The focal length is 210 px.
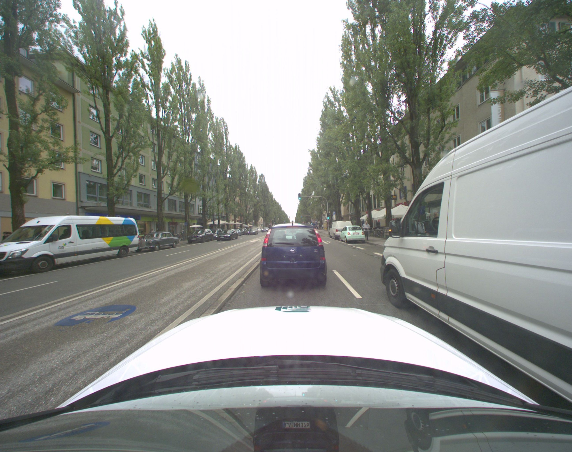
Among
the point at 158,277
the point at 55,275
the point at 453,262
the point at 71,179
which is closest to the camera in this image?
the point at 453,262

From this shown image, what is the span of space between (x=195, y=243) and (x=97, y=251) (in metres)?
12.8

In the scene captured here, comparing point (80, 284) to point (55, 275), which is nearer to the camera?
point (80, 284)

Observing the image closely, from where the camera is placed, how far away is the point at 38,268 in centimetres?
904

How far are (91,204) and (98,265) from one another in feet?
54.7

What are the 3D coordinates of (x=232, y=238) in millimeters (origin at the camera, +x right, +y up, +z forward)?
(-7645, -1812, 28188)

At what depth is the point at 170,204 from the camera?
38770 millimetres

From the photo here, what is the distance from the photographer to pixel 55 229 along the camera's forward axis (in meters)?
9.86

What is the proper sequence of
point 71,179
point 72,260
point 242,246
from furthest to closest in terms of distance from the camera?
point 71,179 → point 242,246 → point 72,260

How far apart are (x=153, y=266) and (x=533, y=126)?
11.1m

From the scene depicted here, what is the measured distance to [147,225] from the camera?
33.1 metres

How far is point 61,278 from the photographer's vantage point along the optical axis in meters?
7.67

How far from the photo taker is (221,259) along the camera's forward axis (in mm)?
9601

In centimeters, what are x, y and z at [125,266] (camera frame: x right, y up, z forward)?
(-763, -188, 989)

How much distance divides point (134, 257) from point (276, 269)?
41.1 ft

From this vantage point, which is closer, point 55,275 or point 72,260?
point 55,275

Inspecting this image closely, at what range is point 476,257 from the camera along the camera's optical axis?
7.17 ft

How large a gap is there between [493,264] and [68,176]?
31.3 m

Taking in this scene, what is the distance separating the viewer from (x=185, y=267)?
7895 mm

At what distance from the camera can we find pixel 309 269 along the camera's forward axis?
5.01 metres

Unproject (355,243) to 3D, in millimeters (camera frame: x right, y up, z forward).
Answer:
(5482, -1523, 17818)

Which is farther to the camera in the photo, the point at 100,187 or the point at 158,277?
the point at 100,187

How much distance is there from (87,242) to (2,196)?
12.9m
